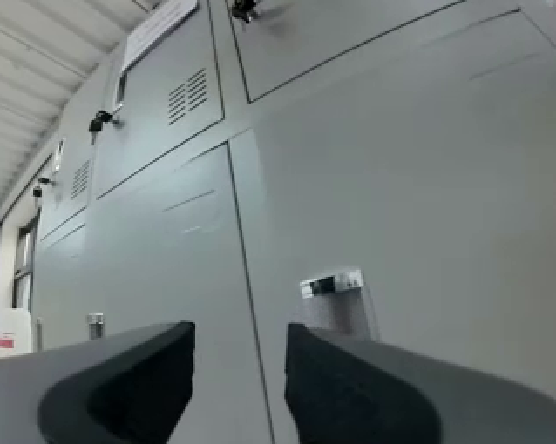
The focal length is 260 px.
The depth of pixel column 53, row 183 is 0.476 m.
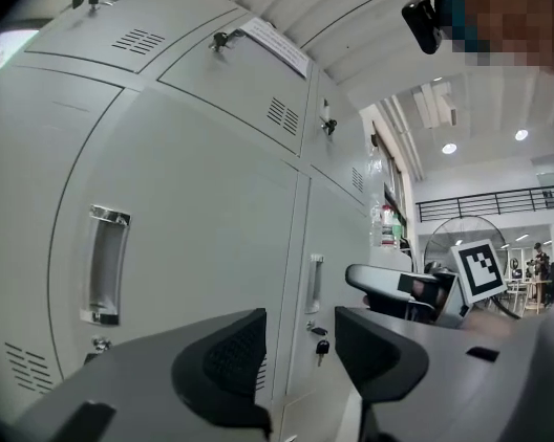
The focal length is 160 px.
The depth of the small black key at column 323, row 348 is 0.221 m.
